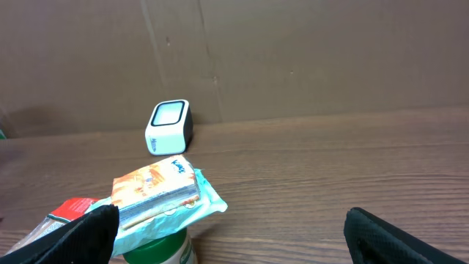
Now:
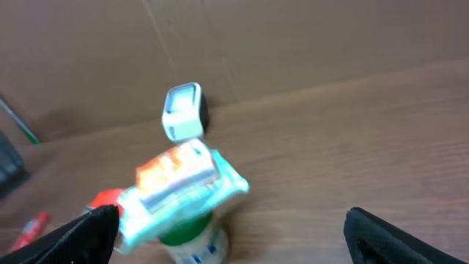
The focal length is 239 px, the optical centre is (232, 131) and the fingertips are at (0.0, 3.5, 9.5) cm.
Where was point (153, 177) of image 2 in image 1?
[130, 189]
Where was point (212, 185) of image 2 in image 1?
[191, 203]
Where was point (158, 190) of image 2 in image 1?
[133, 203]
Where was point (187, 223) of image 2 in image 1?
[157, 241]
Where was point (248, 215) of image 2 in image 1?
[221, 240]
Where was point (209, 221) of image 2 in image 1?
[182, 242]
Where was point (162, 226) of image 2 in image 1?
[131, 242]
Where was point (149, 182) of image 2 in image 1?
[124, 193]
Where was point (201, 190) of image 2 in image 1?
[179, 207]
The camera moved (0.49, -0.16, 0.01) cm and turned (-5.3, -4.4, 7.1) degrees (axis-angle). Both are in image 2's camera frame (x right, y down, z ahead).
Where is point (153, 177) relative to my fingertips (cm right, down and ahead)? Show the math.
In image 1: (130, 189)
Lens distortion: small
Without the rotation = (130, 189) rotated by (5.3, 4.4, -7.1) degrees = (159, 175)
Parallax in x = 159 - 153 = 6 px, too small to triangulate
Depth by eye ≈ 22.5 cm
Right of the camera = (x - centre x) × depth / focal length = (153 - 232) × 22.5 / 239 = -7.4 cm
Down from the camera = (y - centre y) × depth / focal length = (177 - 131) × 22.5 / 239 = 4.3 cm
Offset = (right, down, depth) - fingertips = (-7.4, 4.3, 22.5) - (0.0, 3.5, 9.5) = (-7.4, 0.8, 13.0) cm
If I closed now, would that point be between the fingertips? no
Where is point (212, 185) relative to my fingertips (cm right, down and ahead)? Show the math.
In image 1: (191, 203)
Lens distortion: small
Without the rotation = (191, 203) rotated by (5.3, 4.4, -7.1) degrees = (218, 182)
Parallax in x = 218 - 212 = 6 px, too small to triangulate
Depth by eye ≈ 22.4 cm
Right of the camera = (x - centre x) × depth / focal length = (212 - 232) × 22.4 / 239 = -1.9 cm
Down from the camera = (y - centre y) × depth / focal length = (185 - 131) × 22.4 / 239 = 5.1 cm
Offset = (right, down, depth) - fingertips = (-1.9, 5.1, 22.4) - (0.0, 3.5, 9.5) = (-1.9, 1.6, 12.9) cm
If I closed now, would that point be between the fingertips? no
